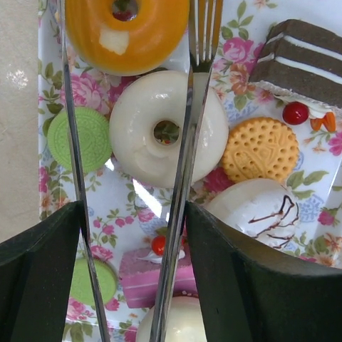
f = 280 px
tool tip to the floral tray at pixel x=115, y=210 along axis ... 0.033 metres
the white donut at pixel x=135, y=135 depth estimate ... 0.160 metres
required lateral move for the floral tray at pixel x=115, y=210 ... left
